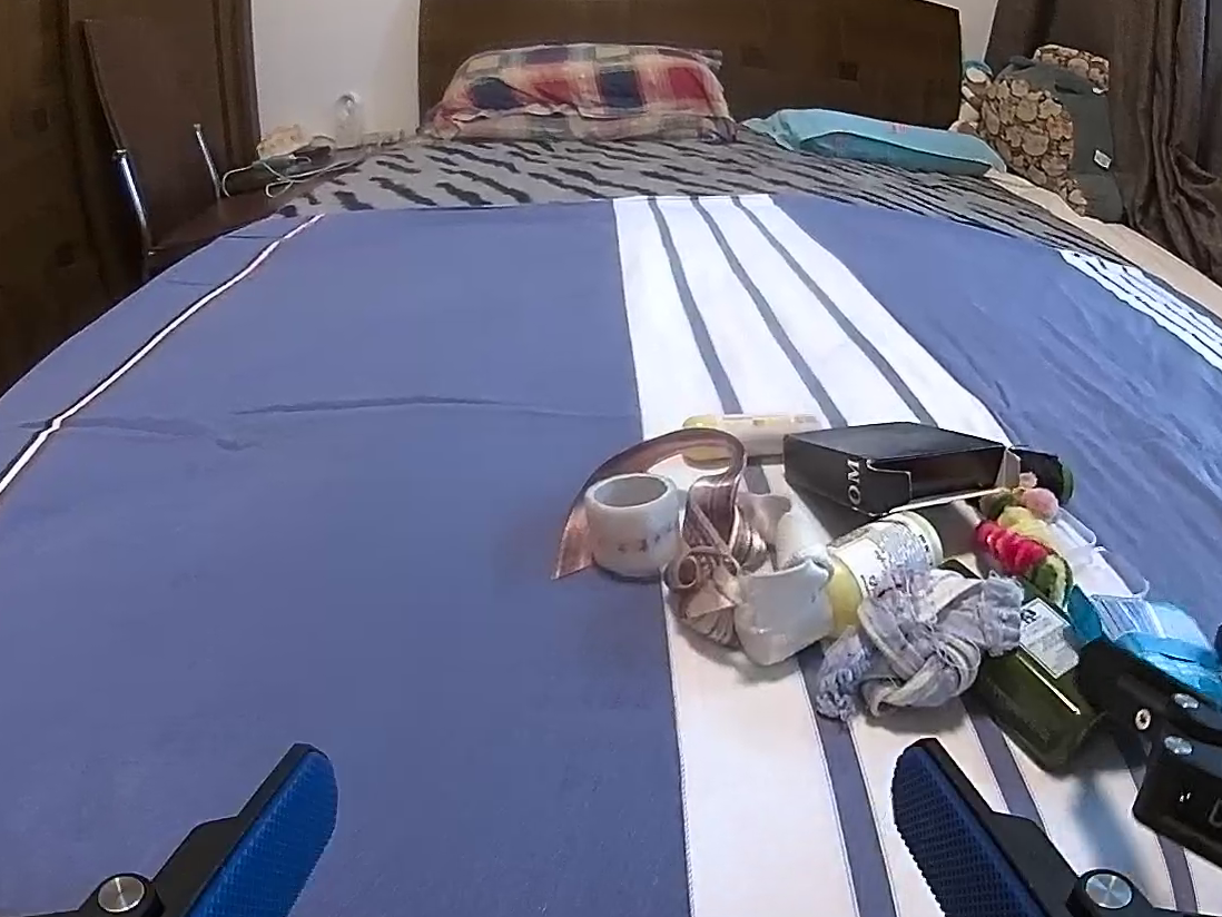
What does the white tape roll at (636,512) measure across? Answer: Around 1.4 inches
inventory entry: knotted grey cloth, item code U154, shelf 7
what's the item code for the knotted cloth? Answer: the item code is U154.
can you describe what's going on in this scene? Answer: a two-jawed gripper is facing a bed with a blue and white striped cover. a jumble of small things is piled toward the right, including a box, a bottle, some ribbon and a knotted cloth. pillows and a wooden headboard are at the far end.
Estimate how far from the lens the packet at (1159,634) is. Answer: Around 6.8 inches
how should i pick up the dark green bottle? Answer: grip it gently around its body and lift slowly, after moving the knotted cloth that's resting against it.
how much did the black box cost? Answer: can't tell from a photo
